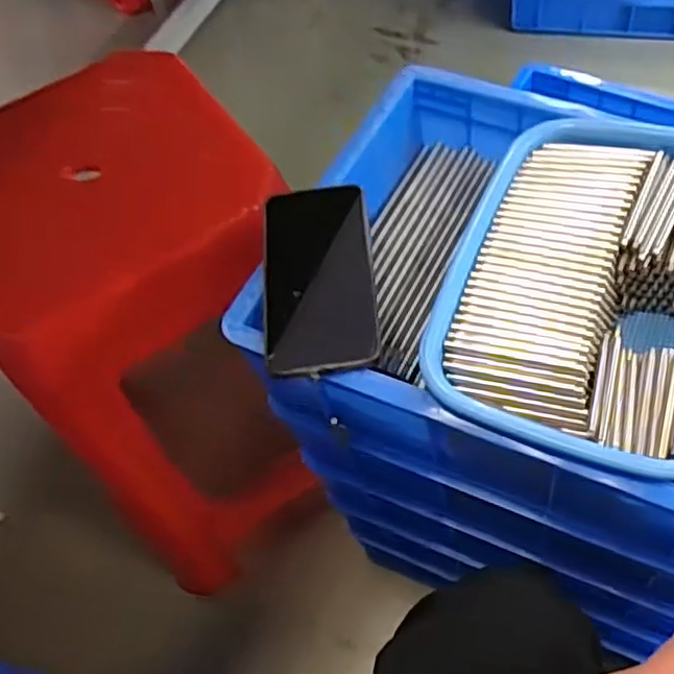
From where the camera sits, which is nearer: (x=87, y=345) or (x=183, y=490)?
(x=87, y=345)

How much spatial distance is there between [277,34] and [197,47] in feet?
0.53

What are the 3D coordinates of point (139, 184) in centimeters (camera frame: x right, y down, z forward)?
(-17.9, -13.8, 72.5)

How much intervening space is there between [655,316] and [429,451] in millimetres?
207

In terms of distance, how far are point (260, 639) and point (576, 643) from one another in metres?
0.56

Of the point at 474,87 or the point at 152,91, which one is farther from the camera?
the point at 152,91

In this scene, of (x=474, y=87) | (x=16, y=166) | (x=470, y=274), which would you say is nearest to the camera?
(x=470, y=274)

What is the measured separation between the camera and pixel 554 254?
49.1cm

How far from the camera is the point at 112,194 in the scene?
0.71 m

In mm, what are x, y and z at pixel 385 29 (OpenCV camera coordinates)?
(121, -636, 1556)

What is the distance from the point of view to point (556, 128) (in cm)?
53.6

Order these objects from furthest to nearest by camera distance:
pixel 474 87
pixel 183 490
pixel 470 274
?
pixel 183 490, pixel 474 87, pixel 470 274

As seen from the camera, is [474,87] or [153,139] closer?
[474,87]

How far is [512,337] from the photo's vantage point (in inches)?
18.14

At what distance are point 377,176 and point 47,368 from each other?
1.050 ft

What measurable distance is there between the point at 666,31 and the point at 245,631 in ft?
4.46

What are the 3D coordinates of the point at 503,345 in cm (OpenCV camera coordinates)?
(11.6, 0.7, 45.8)

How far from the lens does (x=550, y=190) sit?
1.733ft

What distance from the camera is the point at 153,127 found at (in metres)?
0.74

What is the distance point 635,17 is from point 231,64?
31.93 inches

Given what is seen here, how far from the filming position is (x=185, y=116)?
75.1cm

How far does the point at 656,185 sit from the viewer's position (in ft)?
1.64

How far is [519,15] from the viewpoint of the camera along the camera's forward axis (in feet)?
4.76
